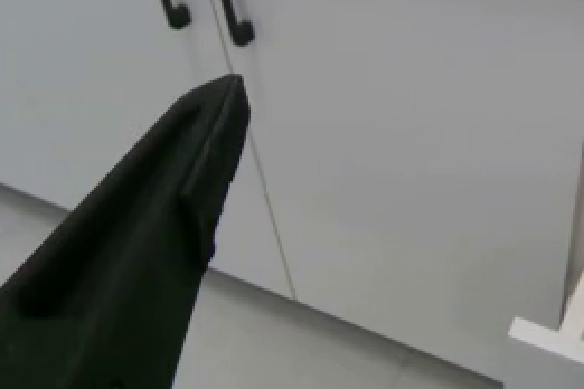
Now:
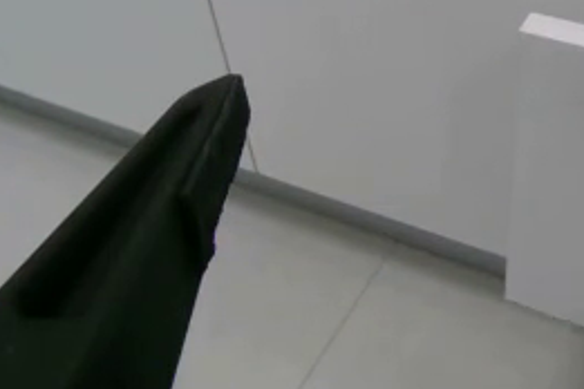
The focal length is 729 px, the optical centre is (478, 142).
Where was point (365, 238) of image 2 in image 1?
[384, 348]
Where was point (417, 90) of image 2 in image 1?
[430, 266]
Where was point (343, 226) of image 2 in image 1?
[365, 337]
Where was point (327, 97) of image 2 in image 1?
[357, 260]
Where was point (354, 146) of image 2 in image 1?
[378, 294]
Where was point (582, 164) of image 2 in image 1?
out of view
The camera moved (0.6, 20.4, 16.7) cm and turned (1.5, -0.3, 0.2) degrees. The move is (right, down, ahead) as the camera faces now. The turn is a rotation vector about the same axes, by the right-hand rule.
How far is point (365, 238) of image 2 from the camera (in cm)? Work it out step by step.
In image 1: (384, 348)
Lens distortion: small
With the camera's turn undone = (384, 348) rotated by (-1.5, 0.3, -0.2) degrees = (388, 369)
Parallax in y = 369 - 238 = 131 px
Pixels from centre = 369 - 142 = 227 px
Depth = (focal length * move down - pixels from centre * move ahead) / parallax = (729 * 20.4 - 227 * 16.7) / 131 = (14871.6 - 3790.9) / 131 = 11080.7 / 131 = 84.6 cm
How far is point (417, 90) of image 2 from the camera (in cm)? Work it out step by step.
In image 1: (430, 266)
Lens distortion: small
With the camera's turn undone = (430, 266) rotated by (-1.5, 0.3, -0.2) degrees = (434, 286)
Parallax in y = 286 - 90 = 196 px
Pixels from centre = 286 - 142 = 144 px
Depth = (focal length * move down - pixels from centre * move ahead) / parallax = (729 * 20.4 - 144 * 16.7) / 196 = (14871.6 - 2404.8) / 196 = 12466.8 / 196 = 63.6 cm
